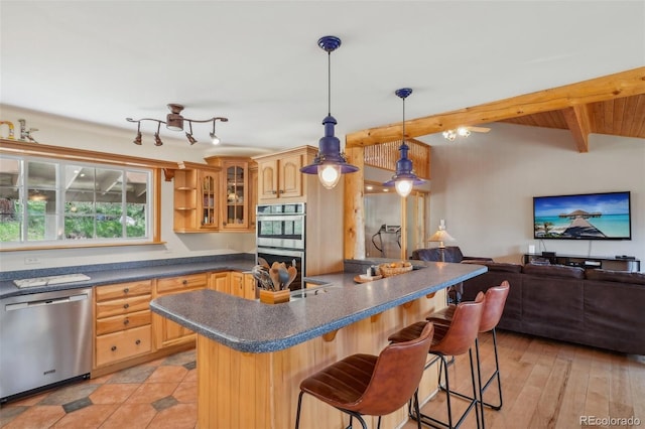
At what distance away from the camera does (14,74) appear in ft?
7.62

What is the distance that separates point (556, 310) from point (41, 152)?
581 cm

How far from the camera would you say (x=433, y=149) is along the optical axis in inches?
322

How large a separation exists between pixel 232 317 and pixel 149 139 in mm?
3470

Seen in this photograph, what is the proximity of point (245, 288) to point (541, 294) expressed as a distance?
356 centimetres

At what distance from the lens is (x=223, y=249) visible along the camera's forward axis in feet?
16.0

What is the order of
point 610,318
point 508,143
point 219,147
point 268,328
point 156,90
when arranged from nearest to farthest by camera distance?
point 268,328, point 156,90, point 610,318, point 219,147, point 508,143

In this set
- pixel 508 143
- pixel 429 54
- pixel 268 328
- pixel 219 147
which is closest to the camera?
pixel 268 328

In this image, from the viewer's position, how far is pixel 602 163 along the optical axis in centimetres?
618

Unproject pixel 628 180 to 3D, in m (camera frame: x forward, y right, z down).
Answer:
(5.95, 5.48, -0.61)

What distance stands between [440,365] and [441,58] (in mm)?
2485

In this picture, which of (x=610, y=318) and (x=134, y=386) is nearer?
(x=134, y=386)

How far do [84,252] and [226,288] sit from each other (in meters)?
1.61

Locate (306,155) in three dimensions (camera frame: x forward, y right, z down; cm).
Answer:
(335, -16, -59)

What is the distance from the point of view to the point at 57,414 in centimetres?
256

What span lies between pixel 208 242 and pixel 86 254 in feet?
4.72

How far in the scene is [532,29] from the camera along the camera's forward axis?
1.84m

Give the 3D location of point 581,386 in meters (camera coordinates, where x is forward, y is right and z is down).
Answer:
(2.92, 2.28, 1.51)

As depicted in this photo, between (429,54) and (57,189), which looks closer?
(429,54)

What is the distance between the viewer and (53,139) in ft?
11.3

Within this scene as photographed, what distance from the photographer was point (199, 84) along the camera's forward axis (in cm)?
253

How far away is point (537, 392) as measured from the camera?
2.83 meters

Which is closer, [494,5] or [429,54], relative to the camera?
[494,5]
